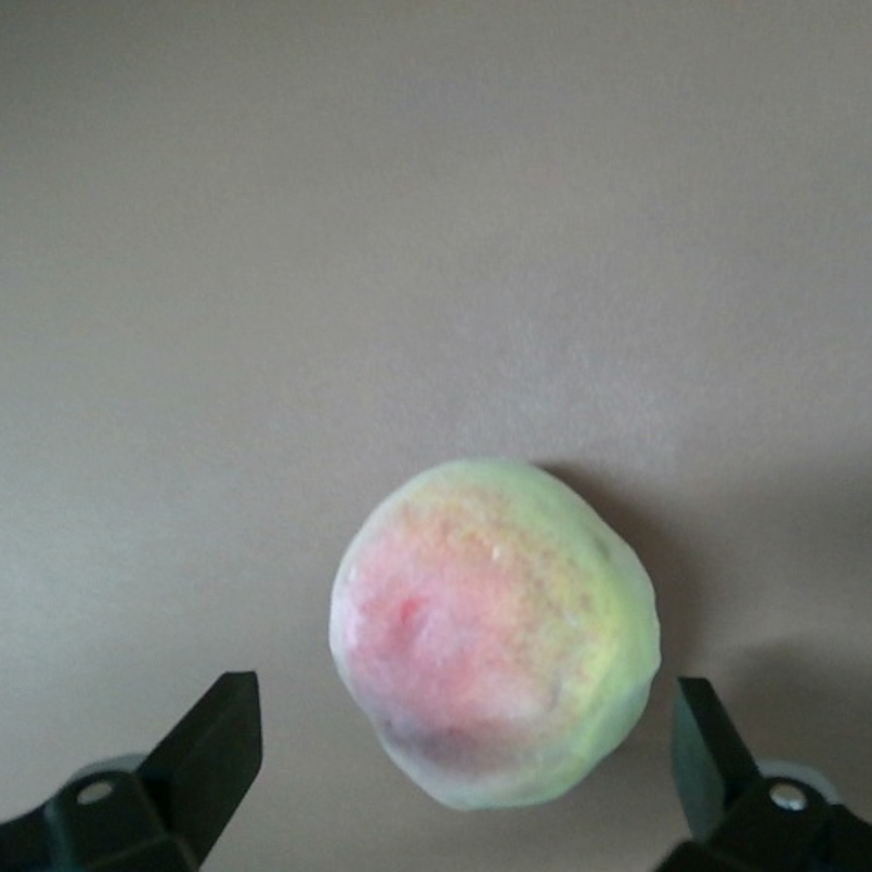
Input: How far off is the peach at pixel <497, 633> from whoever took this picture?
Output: 14.6 cm.
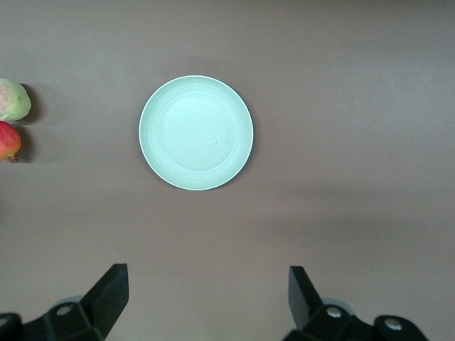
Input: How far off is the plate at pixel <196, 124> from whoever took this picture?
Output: 56.1 cm.
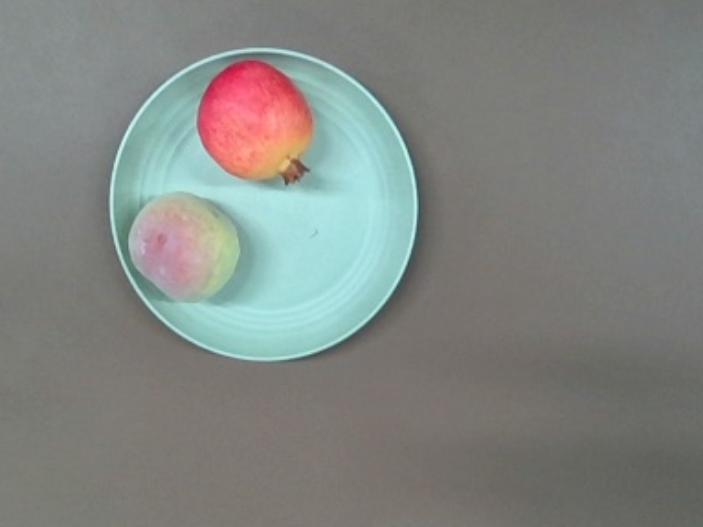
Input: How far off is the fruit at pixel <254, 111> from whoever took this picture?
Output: 45.6 cm.
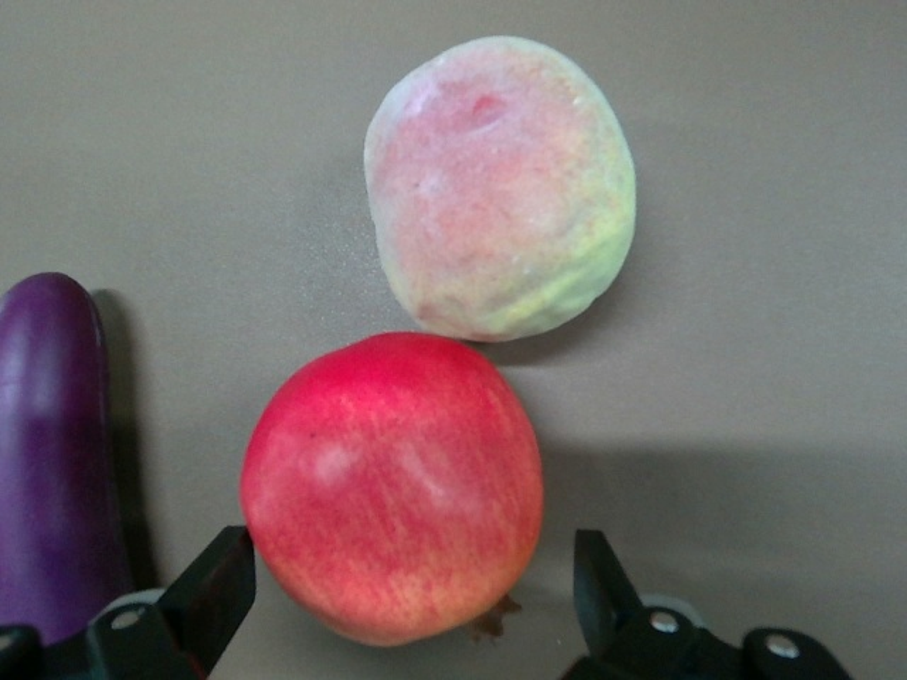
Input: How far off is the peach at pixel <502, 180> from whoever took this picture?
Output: 12.5 cm.
